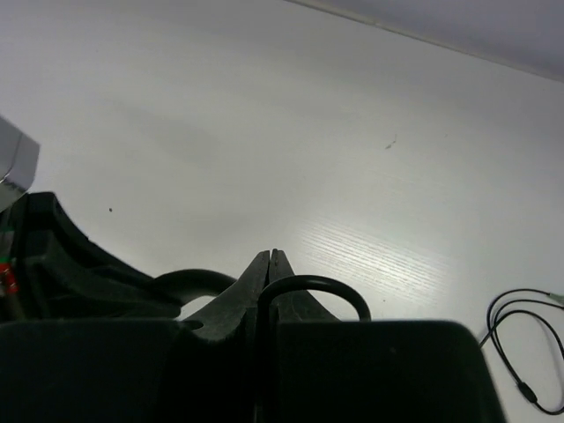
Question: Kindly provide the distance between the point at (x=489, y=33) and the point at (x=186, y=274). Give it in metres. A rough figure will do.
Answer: 0.53 metres

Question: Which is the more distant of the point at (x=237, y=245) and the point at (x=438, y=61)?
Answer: the point at (x=438, y=61)

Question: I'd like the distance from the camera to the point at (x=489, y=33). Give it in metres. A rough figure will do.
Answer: 0.49 metres

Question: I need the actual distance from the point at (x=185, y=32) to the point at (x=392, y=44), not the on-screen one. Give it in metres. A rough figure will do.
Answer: 0.31 metres

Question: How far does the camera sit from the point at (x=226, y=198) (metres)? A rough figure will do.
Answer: 0.44 metres

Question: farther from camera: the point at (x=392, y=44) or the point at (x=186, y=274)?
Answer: the point at (x=392, y=44)

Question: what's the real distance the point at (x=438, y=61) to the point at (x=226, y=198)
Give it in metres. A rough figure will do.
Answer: 0.37 metres

